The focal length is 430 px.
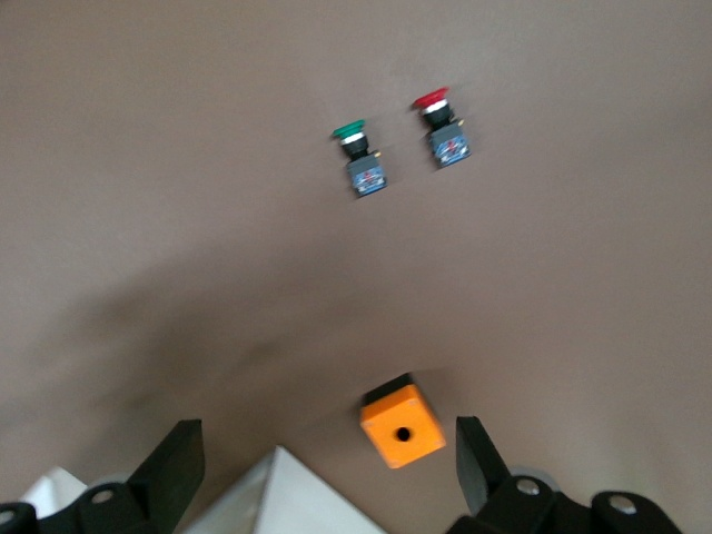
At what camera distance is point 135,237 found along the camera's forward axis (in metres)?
0.531

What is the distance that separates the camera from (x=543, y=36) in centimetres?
45.7

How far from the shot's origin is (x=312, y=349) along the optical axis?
567 mm

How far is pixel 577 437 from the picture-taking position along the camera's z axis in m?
0.592

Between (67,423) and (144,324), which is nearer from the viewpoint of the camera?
(144,324)

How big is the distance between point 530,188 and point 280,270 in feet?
1.032

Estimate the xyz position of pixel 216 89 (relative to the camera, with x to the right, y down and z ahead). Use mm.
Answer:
(-160, -201, 481)

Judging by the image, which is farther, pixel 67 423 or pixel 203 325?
pixel 67 423

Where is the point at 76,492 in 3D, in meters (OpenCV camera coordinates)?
(-0.242, 0.192, 0.366)

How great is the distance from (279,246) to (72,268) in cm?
26.9

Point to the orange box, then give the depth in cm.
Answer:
(402, 419), 52.0 cm

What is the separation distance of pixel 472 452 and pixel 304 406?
0.496 metres

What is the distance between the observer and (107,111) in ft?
1.610

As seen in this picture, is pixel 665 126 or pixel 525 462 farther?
pixel 525 462

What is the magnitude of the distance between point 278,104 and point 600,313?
1.532 feet

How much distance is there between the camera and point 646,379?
564mm

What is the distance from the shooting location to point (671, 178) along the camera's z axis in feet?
1.616

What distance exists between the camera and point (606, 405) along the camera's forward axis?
576 millimetres
